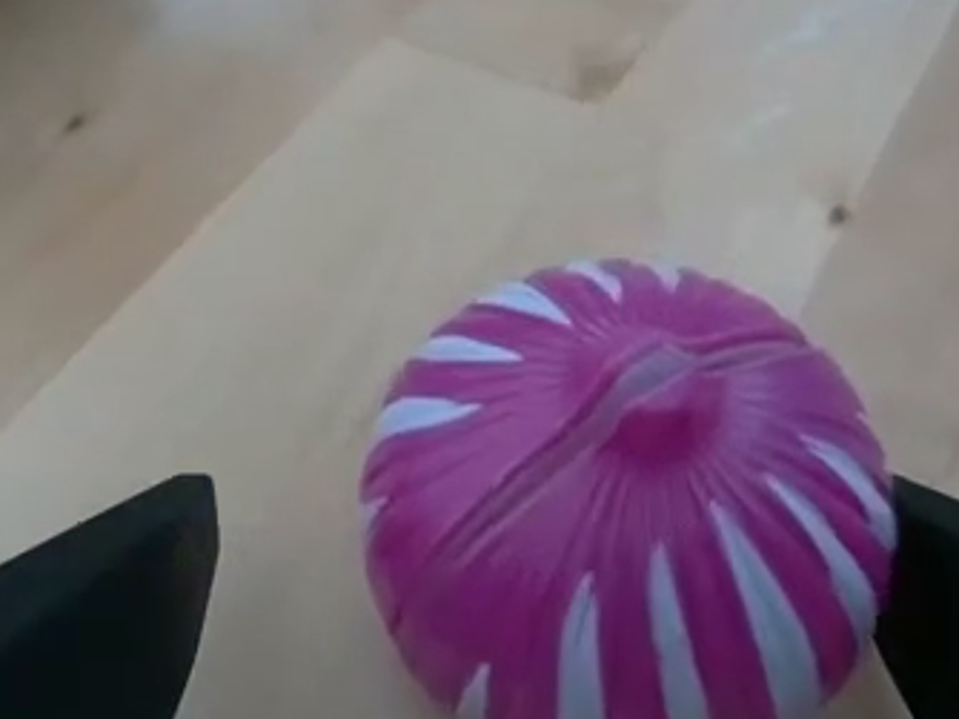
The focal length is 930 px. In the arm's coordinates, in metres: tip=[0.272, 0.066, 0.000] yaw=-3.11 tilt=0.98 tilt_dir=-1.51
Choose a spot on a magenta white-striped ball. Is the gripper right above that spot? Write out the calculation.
Magenta white-striped ball: at (628, 519)
Spot straight below the gripper: (539, 522)
Offset right in the picture ≈ 0.007 m
Offset up in the picture ≈ -0.013 m
Picture right, in the arm's axes = (cos(yaw), sin(yaw)) = (cos(-3.11), sin(-3.11)) = (-1.000, -0.032)
Picture up, in the arm's axes = (-sin(yaw), cos(yaw)) = (0.032, -1.000)
Move = offset right × picture right + offset up × picture up = 0.007 × (-1.000, -0.032) + (-0.013) × (0.032, -1.000) = (-0.007, 0.013) m
Target = tip + move = (0.272, 0.066) + (-0.007, 0.013) = (0.265, 0.079) m
Length of the move = √((-0.007)² + 0.013²) = 0.015 m
Lined up (within 0.02 m)? 0.015 < 0.02, so yes
